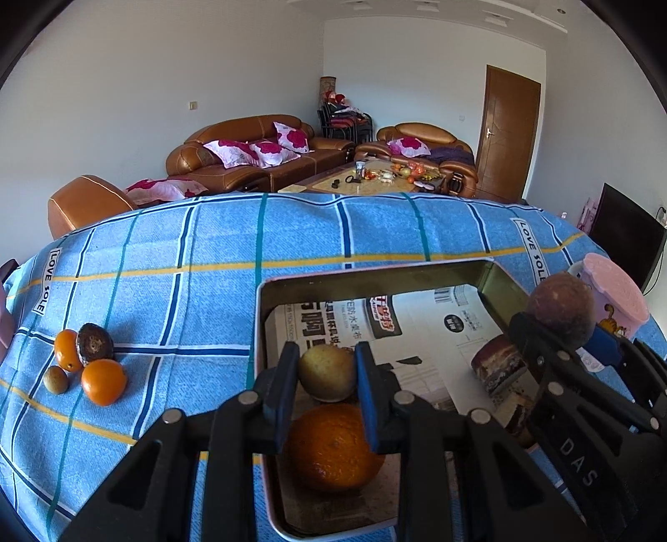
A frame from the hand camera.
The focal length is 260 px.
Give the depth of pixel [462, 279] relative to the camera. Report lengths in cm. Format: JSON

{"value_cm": 20.7}

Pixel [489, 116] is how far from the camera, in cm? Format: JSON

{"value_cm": 257.2}

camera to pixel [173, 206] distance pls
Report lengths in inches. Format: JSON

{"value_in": 9.1}

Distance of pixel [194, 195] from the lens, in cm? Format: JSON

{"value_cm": 121.7}

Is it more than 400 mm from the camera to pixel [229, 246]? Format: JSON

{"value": false}

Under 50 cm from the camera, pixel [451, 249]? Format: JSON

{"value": true}

